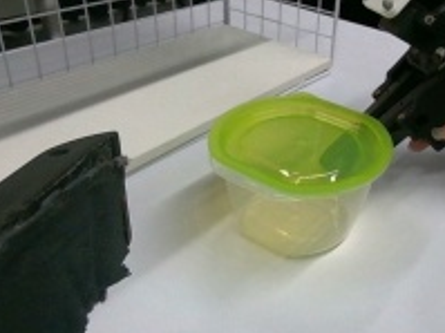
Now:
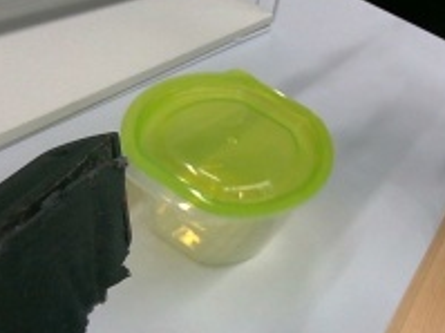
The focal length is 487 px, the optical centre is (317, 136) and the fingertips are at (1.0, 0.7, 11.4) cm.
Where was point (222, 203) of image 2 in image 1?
[297, 187]
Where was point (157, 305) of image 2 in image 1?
[247, 296]
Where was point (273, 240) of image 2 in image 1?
[351, 233]
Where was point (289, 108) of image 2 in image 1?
[346, 114]
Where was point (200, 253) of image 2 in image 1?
[285, 248]
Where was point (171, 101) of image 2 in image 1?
[246, 121]
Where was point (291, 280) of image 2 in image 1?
[371, 268]
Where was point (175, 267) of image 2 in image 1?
[263, 262]
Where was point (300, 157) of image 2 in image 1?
[362, 147]
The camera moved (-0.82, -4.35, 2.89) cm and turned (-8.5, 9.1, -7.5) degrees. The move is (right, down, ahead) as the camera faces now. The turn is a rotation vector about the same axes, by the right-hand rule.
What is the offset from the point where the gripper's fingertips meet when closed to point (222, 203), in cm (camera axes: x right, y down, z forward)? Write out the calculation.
In image 1: (297, 187)
Lens distortion: small
Corrected for the turn = (297, 187) rotated by (8.5, -9.1, 7.5) degrees = (217, 107)
Parallax in y = 107 - 203 = -96 px
Pixels from centre = 107 - 136 = -29 px
Depth = (focal length * move down - pixels from centre * move ahead) / parallax = (487 * (-4.35) - (-29) * 2.89) / (-96) = (-2118.45 - (-83.81)) / (-96) = -2034.64 / (-96) = 21.2 cm
Right of the camera = (x - centre x) * depth / focal length = (222 - 317) * 21.2 / 487 = -4.1 cm
Down from the camera = (y - centre y) * depth / focal length = (203 - 136) * 21.2 / 487 = 2.9 cm
From the fingertips = (right, down, depth) - fingertips = (-4.1, 2.9, 21.2) - (1.0, 0.7, 11.4) = (-5.1, 2.2, 9.8) cm
If I closed now, would that point be between the fingertips? no
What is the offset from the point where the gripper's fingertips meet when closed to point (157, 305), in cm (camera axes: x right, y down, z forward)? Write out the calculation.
In image 1: (247, 296)
Lens distortion: small
Corrected for the turn = (247, 296) rotated by (8.5, -9.1, 7.5) degrees = (154, 208)
Parallax in y = 208 - 305 = -97 px
Pixels from centre = 208 - 136 = 72 px
Depth = (focal length * move down - pixels from centre * move ahead) / parallax = (487 * (-4.35) - 72 * 2.89) / (-97) = (-2118.45 - 208.08) / (-97) = -2326.53 / (-97) = 24.0 cm
Right of the camera = (x - centre x) * depth / focal length = (157 - 317) * 24.0 / 487 = -7.9 cm
Down from the camera = (y - centre y) * depth / focal length = (305 - 136) * 24.0 / 487 = 8.3 cm
From the fingertips = (right, down, depth) - fingertips = (-7.9, 8.3, 24.0) - (1.0, 0.7, 11.4) = (-8.9, 7.6, 12.6) cm
If I closed now, would that point be between the fingertips? no
